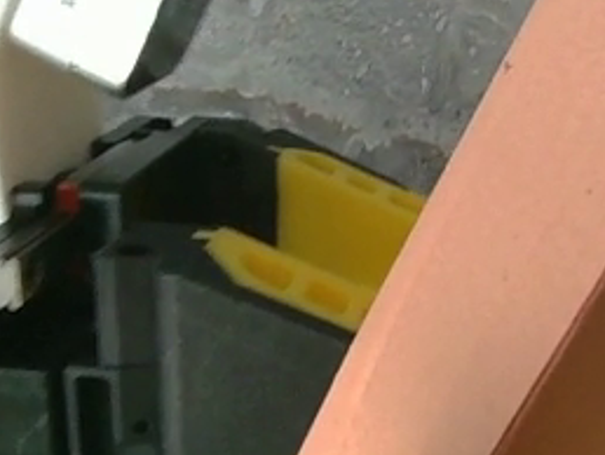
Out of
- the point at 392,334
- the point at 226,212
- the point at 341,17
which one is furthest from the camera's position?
the point at 341,17

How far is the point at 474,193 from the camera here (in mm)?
93

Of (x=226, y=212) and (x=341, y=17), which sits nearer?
(x=226, y=212)

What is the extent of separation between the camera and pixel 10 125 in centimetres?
17.7

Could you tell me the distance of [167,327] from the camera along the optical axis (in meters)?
0.155

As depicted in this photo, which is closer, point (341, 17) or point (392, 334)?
point (392, 334)

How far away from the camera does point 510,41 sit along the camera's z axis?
0.832 ft

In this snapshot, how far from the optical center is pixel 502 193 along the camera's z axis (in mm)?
87

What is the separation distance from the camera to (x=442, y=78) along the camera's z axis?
0.275 metres

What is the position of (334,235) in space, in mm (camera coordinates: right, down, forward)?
(8, 2, 223)

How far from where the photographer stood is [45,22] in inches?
6.62

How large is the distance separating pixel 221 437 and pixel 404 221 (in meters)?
0.081

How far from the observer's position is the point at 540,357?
7.5cm

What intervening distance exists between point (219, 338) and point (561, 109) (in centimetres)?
8.6

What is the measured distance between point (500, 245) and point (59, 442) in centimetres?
10.9

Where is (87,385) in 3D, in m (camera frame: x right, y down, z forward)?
(-0.037, 0.028, 0.166)

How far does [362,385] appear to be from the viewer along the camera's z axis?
4.21 inches

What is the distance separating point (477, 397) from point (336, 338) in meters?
0.070

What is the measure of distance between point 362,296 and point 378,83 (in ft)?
0.476

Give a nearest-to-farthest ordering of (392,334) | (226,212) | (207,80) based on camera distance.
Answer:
1. (392,334)
2. (226,212)
3. (207,80)

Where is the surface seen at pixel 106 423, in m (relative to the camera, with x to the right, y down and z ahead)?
(-0.035, 0.036, 0.171)

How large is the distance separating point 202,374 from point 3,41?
70mm
